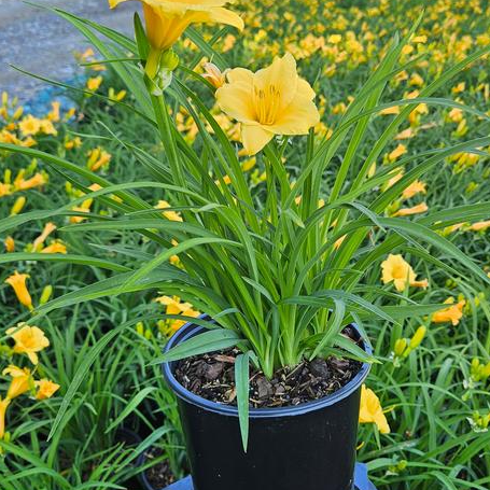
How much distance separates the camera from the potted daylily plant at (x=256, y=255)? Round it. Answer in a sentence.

The potted daylily plant at (x=256, y=255) sits 0.74 meters from the camera.

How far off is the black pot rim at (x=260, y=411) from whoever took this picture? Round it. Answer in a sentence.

The camera's distance to the black pot rim at (x=260, y=411) comes out to 0.71 meters.

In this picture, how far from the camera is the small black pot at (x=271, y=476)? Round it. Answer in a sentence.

Measured from the camera, the small black pot at (x=271, y=476) is 0.75 meters away.

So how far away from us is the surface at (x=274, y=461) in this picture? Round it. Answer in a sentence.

From the viewpoint of this photo, the surface at (x=274, y=461) is 0.74 meters away.

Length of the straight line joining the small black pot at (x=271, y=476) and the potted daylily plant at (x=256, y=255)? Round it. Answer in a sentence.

The vector from the small black pot at (x=271, y=476) to the potted daylily plant at (x=256, y=255) has a length of 0.21 meters.

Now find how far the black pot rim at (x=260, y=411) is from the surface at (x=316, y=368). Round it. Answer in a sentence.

The vector from the surface at (x=316, y=368) to the black pot rim at (x=260, y=411) has a length of 0.12 meters.

